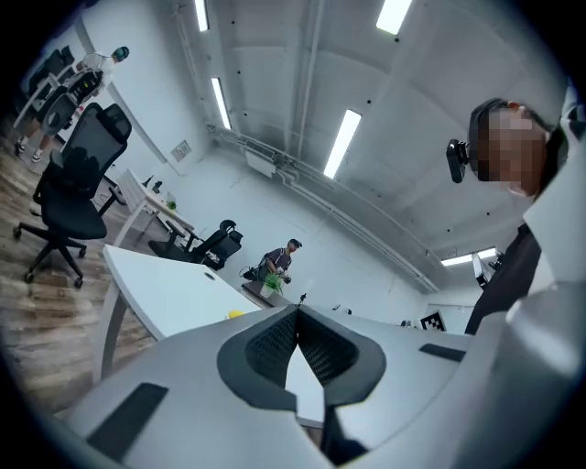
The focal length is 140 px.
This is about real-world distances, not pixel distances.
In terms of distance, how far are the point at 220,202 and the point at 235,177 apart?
90.2cm

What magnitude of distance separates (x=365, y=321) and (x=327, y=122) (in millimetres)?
3156

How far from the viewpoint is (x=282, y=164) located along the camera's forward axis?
124.27 inches

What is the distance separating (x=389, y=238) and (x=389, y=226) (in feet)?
1.07

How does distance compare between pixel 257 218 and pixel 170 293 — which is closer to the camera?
pixel 170 293

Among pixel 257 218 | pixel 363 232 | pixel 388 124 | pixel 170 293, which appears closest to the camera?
pixel 170 293

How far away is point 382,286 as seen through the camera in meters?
3.05

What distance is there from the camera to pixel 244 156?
12.610ft

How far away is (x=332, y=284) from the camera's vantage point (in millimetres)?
2973

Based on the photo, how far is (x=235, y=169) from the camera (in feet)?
12.03

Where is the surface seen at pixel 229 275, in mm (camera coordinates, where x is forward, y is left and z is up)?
(2836, 1467, -849)

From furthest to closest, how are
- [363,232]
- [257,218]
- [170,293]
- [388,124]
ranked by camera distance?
[257,218], [363,232], [388,124], [170,293]

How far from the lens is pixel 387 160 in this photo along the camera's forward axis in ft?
7.36

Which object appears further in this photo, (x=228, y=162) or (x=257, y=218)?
(x=228, y=162)

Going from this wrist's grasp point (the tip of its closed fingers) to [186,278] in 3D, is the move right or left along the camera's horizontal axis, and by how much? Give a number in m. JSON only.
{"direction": "left", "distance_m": 0.425}

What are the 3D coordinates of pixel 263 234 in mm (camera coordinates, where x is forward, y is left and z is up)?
(3191, 760, 68)

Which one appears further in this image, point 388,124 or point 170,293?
point 388,124

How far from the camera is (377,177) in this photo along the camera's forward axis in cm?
268.0

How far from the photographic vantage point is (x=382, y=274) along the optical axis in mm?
3155

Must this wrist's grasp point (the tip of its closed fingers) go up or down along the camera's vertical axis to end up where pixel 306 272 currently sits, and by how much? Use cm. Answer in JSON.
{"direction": "down", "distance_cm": 73.7}

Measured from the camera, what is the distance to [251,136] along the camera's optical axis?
3.31 metres

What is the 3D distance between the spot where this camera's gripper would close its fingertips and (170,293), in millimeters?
411

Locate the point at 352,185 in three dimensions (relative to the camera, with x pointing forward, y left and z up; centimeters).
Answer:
(324.0, -144.6, 130.4)

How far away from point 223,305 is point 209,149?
17.413ft

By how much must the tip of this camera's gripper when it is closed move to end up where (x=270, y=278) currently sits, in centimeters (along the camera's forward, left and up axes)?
(102.0, 22.0, -29.3)

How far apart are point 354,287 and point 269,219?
2594mm

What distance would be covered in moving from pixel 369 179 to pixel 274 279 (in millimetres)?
3061
